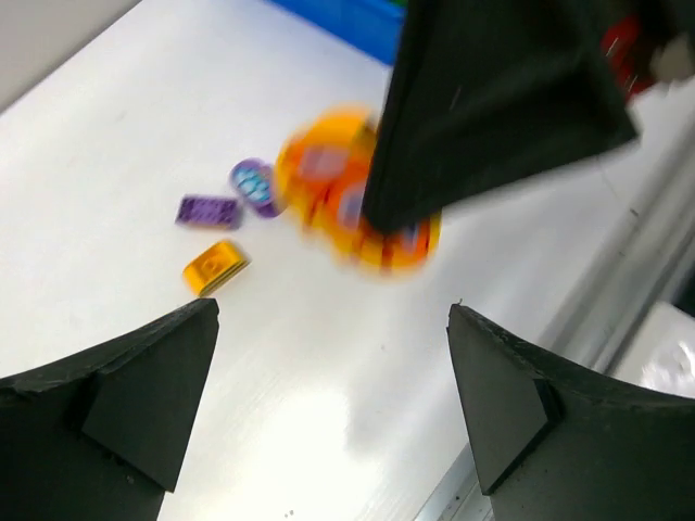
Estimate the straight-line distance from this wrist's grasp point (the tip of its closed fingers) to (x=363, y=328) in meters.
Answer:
0.270

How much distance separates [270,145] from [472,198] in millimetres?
413

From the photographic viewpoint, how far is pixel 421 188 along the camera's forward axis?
0.131 m

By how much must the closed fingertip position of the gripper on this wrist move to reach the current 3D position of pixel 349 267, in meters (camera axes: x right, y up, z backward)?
(0.008, 0.013, -0.288)

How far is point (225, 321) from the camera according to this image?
0.429 m

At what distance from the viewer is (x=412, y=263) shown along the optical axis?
0.155 meters

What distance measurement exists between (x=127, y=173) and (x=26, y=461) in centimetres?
51.1

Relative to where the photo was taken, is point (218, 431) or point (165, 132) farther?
point (165, 132)

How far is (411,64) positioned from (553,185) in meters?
0.394

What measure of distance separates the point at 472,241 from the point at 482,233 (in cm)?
1.3

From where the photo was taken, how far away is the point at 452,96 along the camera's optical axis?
0.376 ft

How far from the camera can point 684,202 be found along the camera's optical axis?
440 mm

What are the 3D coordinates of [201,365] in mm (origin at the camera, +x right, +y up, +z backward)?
(-47, -32, -137)

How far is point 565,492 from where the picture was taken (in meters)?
0.071

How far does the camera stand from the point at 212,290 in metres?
0.438

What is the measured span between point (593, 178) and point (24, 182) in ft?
2.162

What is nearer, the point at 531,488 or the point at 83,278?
the point at 531,488

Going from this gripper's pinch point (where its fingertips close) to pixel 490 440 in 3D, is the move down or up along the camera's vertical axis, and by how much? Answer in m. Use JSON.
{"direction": "down", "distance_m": 0.027}

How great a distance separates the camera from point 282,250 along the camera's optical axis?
45.1 centimetres

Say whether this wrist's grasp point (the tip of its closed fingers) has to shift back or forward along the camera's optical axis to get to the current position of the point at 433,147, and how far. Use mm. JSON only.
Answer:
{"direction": "back", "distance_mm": 26}

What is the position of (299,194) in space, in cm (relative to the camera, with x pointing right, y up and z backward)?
(-1.7, 2.5, -15.3)

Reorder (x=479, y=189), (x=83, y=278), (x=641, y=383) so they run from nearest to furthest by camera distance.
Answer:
(x=479, y=189), (x=641, y=383), (x=83, y=278)

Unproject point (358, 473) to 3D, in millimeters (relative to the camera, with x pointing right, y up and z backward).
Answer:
(10, -182, -369)

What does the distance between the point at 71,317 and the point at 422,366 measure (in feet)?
1.204

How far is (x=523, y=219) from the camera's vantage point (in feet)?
1.439

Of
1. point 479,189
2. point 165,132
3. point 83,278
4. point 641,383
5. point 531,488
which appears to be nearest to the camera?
point 531,488
